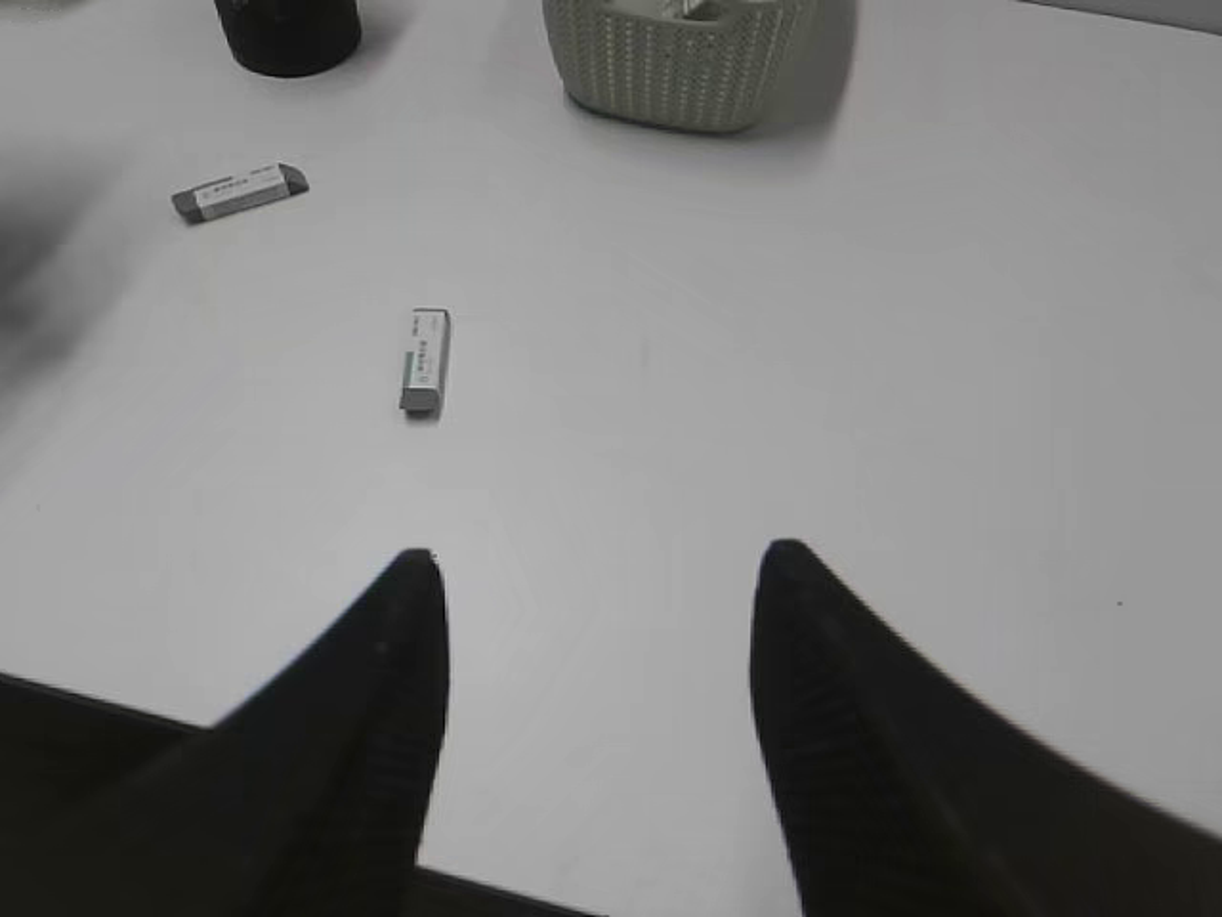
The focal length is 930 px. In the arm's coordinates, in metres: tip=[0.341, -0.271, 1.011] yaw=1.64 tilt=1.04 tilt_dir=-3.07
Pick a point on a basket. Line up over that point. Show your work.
Basket: at (673, 58)
Going straight down, the gripper lands at: (601, 899)
Error right in the image ≈ 0.041 m
Error up in the image ≈ 0.373 m
Image right, in the arm's axes = (cos(yaw), sin(yaw)) = (cos(1.64), sin(1.64)) = (-0.069, 0.998)
Image up, in the arm's axes = (-sin(yaw), cos(yaw)) = (-0.998, -0.069)
Move = error right × image right + error up × image up = 0.041 × (-0.069, 0.998) + 0.373 × (-0.998, -0.069) = (-0.375, 0.015) m
Goal = tip + move = (0.341, -0.271) + (-0.375, 0.015) = (-0.034, -0.256) m
Length of the move = √((-0.375)² + 0.015²) = 0.375 m
Lined up to begin with (within 0.02 m)? 0.375 ≥ 0.02, so no
